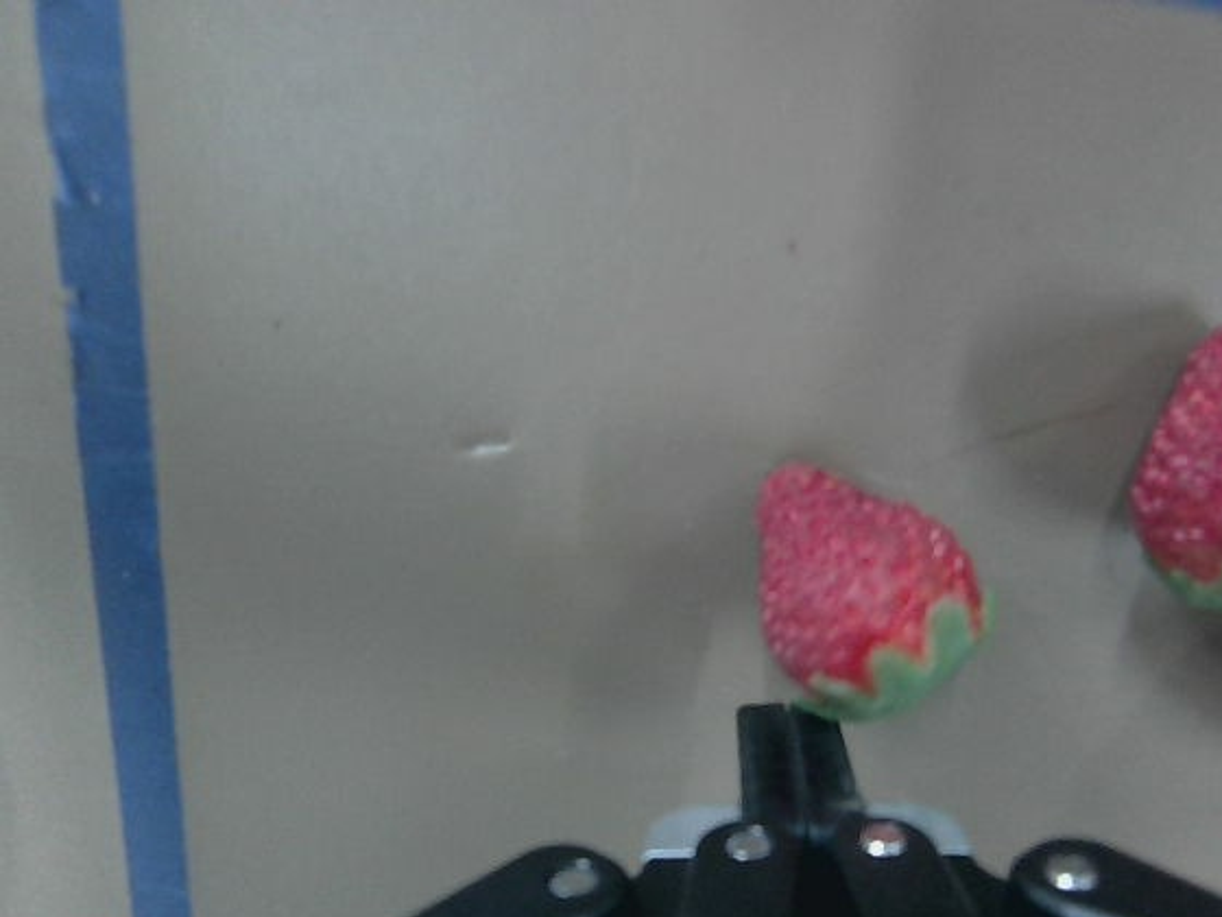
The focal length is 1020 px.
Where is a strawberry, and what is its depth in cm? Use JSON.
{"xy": [876, 612], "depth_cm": 13.1}
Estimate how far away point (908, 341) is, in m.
0.14
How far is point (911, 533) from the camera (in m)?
0.14
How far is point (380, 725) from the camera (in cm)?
16.4
